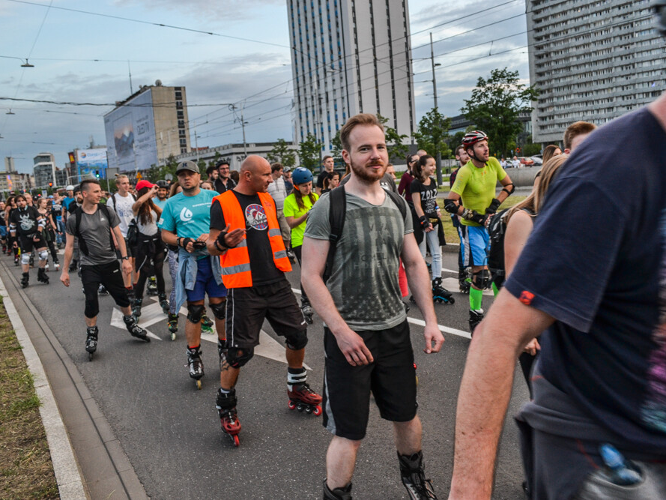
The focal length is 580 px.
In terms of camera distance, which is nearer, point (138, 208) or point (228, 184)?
point (138, 208)

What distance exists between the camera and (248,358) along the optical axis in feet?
15.0

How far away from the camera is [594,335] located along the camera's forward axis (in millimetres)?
1133

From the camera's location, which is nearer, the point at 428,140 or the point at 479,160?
the point at 479,160

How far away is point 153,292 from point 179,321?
2.87m

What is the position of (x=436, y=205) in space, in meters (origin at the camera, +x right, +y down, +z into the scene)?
(1.55, -0.66, 8.70)

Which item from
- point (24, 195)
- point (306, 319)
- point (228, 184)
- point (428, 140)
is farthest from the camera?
point (428, 140)

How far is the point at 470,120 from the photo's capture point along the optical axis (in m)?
34.3

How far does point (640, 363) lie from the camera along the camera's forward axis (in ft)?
3.61

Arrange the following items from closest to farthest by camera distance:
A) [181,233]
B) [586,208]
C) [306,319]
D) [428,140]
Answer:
[586,208] → [181,233] → [306,319] → [428,140]

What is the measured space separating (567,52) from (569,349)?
5145 cm

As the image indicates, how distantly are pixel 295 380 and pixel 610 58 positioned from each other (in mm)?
45712

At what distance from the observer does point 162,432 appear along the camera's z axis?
4.88 meters

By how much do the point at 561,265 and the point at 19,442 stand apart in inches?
192

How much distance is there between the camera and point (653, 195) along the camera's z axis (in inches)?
41.4

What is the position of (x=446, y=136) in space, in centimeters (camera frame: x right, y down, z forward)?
(684, -689, 3505)

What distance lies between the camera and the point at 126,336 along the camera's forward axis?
844cm

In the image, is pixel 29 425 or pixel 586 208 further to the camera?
pixel 29 425

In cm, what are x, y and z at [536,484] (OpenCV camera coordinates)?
(43, 49, 122)

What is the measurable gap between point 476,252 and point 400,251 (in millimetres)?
3740

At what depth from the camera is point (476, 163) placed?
7087 mm

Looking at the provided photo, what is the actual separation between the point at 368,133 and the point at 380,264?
2.27 feet

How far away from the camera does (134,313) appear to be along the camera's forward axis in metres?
8.95
